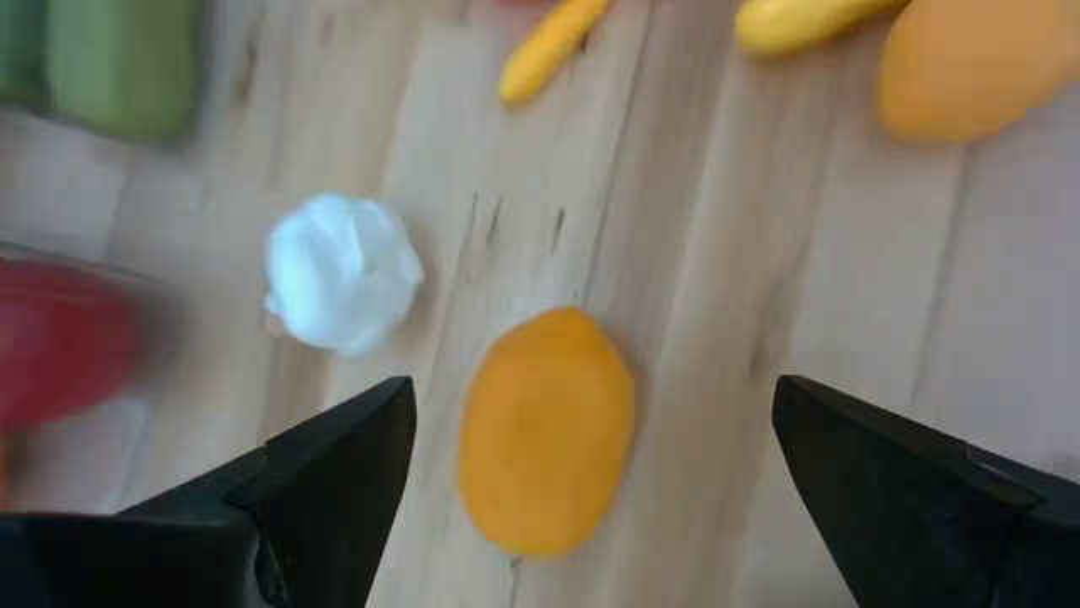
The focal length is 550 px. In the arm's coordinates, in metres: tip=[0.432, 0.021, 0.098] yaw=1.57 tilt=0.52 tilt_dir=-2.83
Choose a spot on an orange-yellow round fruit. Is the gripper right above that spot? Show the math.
Orange-yellow round fruit: at (549, 407)
Where the gripper would land: (613, 399)
Error right in the image ~ -0.018 m
Error up in the image ~ -0.003 m
Image right, in the arm's axes = (cos(yaw), sin(yaw)) = (cos(1.57), sin(1.57)) = (0.001, 1.000)
Image up, in the arm's axes = (-sin(yaw), cos(yaw)) = (-1.000, 0.001)
Move = error right * image right + error up * image up = -0.018 * (0.001, 1.000) + (-0.003) * (-1.000, 0.001) = (0.003, -0.018) m
Target = tip + move = (0.432, 0.021) + (0.003, -0.018) = (0.435, 0.003) m
Distance to move = sqrt(0.003**2 + (-0.018)**2) = 0.018 m
Lined up (within 0.02 m)? 0.018 < 0.02, so yes
